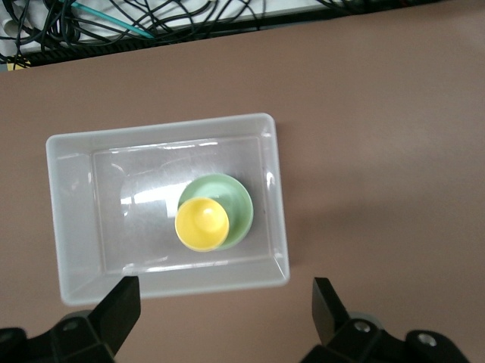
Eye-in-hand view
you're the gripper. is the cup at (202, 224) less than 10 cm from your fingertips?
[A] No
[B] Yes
[A]
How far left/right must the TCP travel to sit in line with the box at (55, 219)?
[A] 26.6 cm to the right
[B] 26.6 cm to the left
[B]
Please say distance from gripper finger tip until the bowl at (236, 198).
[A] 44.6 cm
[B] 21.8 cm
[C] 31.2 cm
[C]
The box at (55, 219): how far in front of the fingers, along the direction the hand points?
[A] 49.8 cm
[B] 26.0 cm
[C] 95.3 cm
[B]
